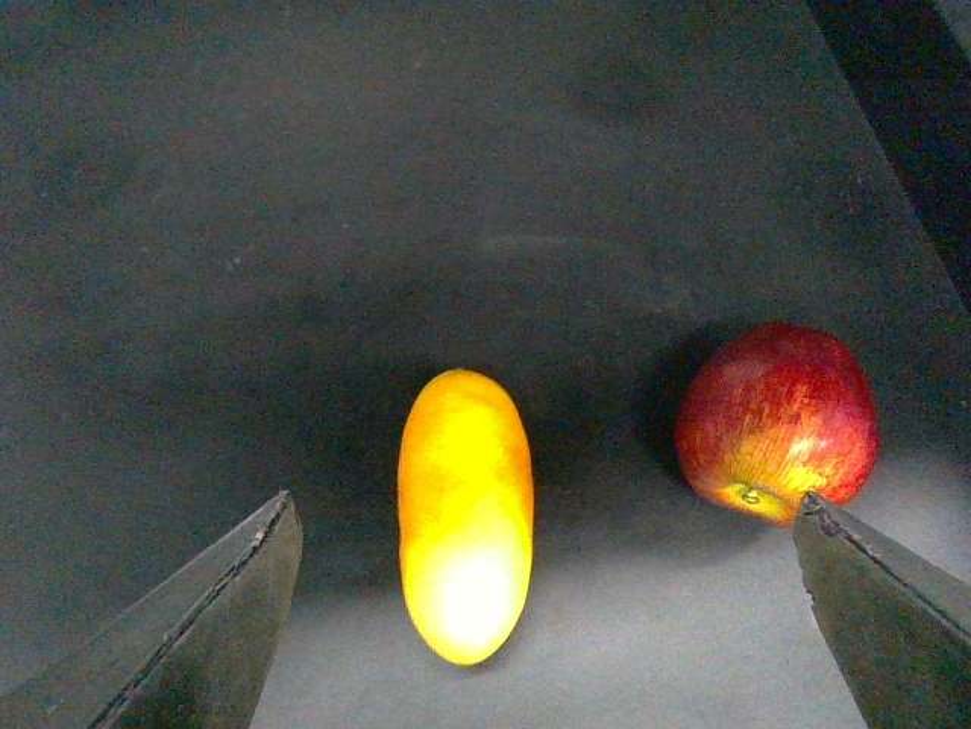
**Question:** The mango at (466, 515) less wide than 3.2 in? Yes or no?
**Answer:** yes

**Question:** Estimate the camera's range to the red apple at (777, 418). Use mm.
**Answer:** Close to 223 mm.

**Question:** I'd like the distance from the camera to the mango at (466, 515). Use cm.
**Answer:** The depth is 22.0 cm.

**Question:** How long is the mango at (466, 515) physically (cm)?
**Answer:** I make the mango at (466, 515) about 11.5 cm.

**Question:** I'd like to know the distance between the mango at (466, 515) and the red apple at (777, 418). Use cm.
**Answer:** I get 12.0 cm.

